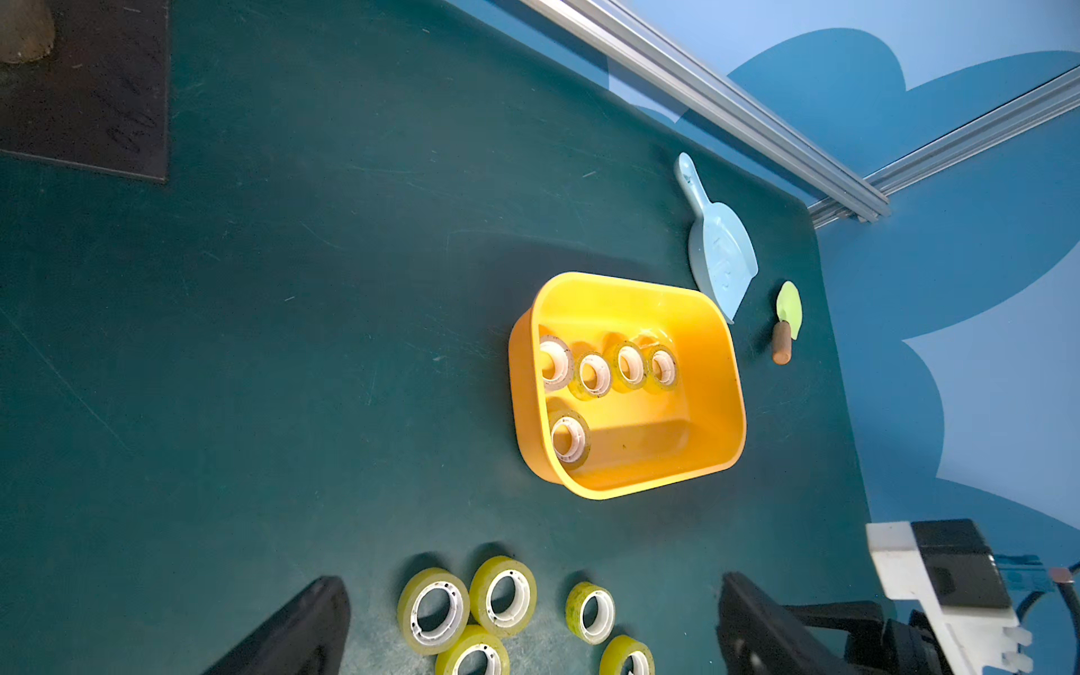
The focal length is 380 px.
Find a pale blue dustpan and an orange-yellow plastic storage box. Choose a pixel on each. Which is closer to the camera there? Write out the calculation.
Pale blue dustpan: at (721, 249), depth ≈ 49.1 cm
Orange-yellow plastic storage box: at (665, 437), depth ≈ 39.9 cm
Depths: 39.9 < 49.1
Answer: orange-yellow plastic storage box
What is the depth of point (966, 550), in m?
0.19
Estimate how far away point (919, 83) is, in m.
0.52
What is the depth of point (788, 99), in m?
0.52
